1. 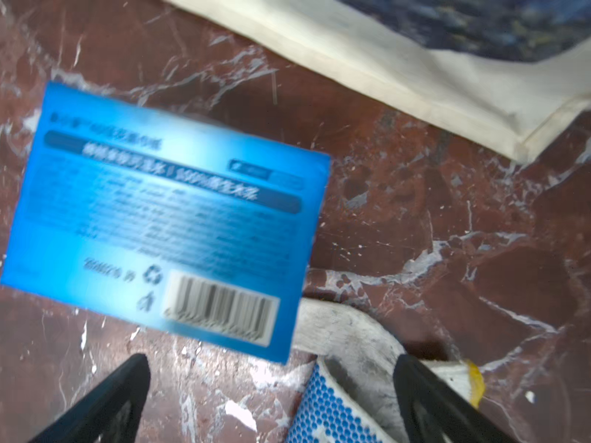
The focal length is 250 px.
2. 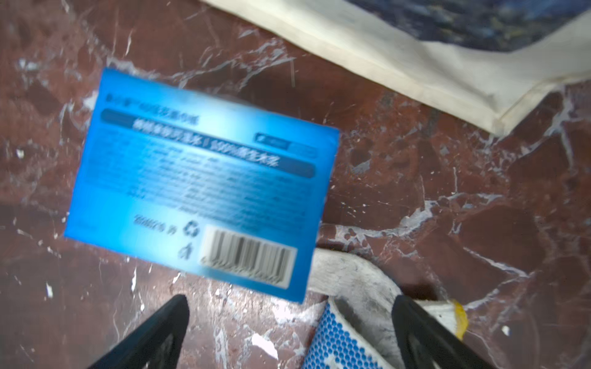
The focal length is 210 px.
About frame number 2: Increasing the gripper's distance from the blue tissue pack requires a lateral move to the right.
